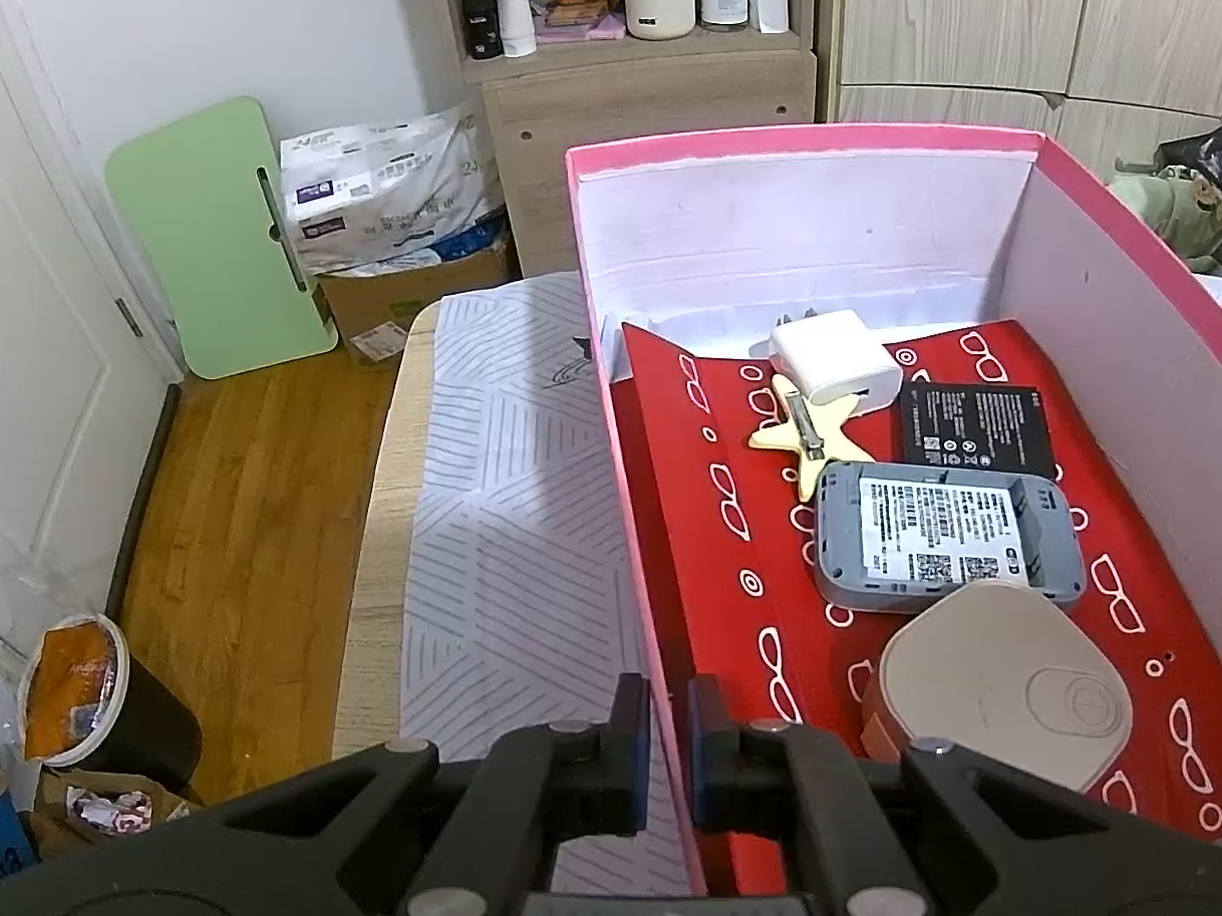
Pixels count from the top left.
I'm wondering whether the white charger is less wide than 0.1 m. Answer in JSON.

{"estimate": true}

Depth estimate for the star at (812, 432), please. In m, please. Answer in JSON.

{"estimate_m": 0.274}

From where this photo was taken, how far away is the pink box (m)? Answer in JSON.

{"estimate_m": 0.294}

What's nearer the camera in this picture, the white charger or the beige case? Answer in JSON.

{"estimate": "beige case"}

